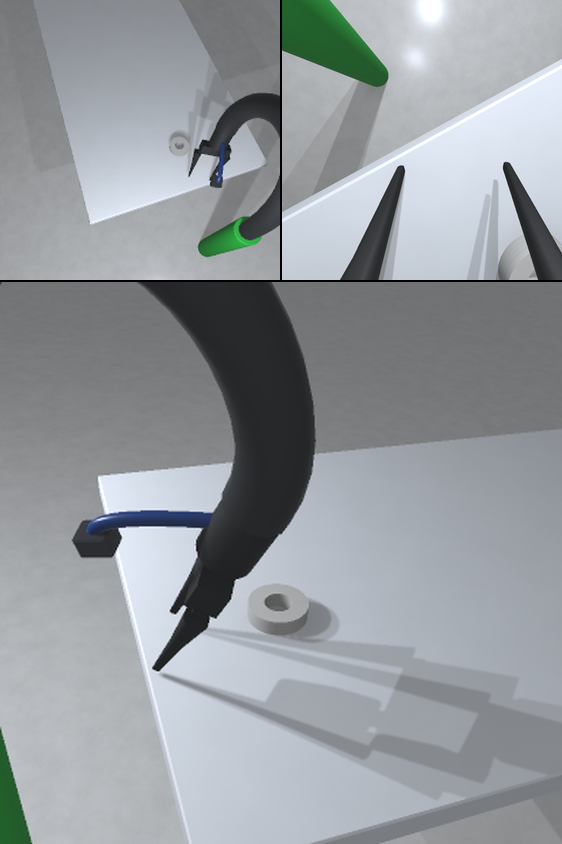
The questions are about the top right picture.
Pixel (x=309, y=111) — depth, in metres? 0.756 m
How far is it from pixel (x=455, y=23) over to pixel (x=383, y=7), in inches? 10.5 in
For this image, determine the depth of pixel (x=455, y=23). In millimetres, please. 701 mm
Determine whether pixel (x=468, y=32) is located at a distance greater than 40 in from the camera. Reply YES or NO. NO
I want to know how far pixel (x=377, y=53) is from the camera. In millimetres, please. 720 mm
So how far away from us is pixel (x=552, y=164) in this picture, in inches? 5.8 in
